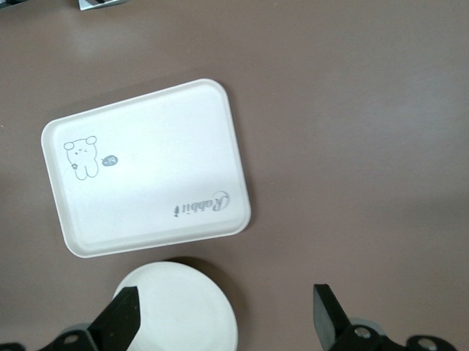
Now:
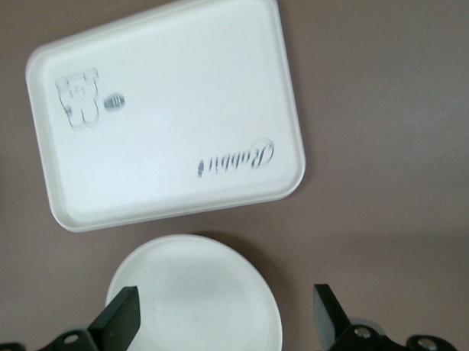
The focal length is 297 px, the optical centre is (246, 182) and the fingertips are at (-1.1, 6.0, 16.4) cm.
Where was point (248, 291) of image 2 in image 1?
[213, 300]
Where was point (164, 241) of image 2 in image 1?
[151, 265]
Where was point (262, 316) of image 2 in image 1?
[224, 317]
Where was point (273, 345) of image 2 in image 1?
[232, 337]
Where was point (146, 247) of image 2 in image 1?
[138, 270]
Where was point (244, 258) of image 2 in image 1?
[208, 278]
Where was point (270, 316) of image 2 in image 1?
[230, 317]
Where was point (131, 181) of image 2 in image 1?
[125, 220]
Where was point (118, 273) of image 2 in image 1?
[118, 290]
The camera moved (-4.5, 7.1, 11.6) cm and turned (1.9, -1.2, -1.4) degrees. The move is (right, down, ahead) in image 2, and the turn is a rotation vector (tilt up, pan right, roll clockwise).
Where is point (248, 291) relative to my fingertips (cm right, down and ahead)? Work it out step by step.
Same point in image 1: (213, 300)
Lens distortion: small
With the camera's turn undone = (213, 300) rotated by (-1.9, 1.2, 1.4) degrees = (216, 311)
Parallax in x = 216 - 248 = -32 px
Pixels from centre = 216 - 246 = -30 px
Depth = (focal length * move right - pixels from centre * move ahead) / parallax = (297 * (-4.5) - (-30) * 11.6) / (-32) = (-1336.5 - (-348)) / (-32) = -988.5 / (-32) = 30.9 cm
Right of the camera = (x - centre x) * depth / focal length = (248 - 246) * 30.9 / 297 = 0.2 cm
Down from the camera = (y - centre y) * depth / focal length = (291 - 182) * 30.9 / 297 = 11.3 cm
From the fingertips = (right, down, depth) - fingertips = (0.2, 11.3, 30.9) - (-1.1, 6.0, 16.4) = (1.3, 5.3, 14.5) cm
Between the fingers? no
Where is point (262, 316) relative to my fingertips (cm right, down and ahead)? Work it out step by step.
Same point in image 1: (224, 317)
Lens distortion: small
With the camera's turn undone = (224, 317) rotated by (-1.9, 1.2, 1.4) degrees = (226, 328)
Parallax in x = 226 - 262 = -36 px
Pixels from centre = 226 - 246 = -20 px
Depth = (focal length * move right - pixels from centre * move ahead) / parallax = (297 * (-4.5) - (-20) * 11.6) / (-36) = (-1336.5 - (-232)) / (-36) = -1104.5 / (-36) = 30.7 cm
Right of the camera = (x - centre x) * depth / focal length = (262 - 246) * 30.7 / 297 = 1.7 cm
Down from the camera = (y - centre y) * depth / focal length = (316 - 182) * 30.7 / 297 = 13.9 cm
From the fingertips = (right, down, depth) - fingertips = (1.7, 13.9, 30.7) - (-1.1, 6.0, 16.4) = (2.8, 7.9, 14.3) cm
Between the fingers? no
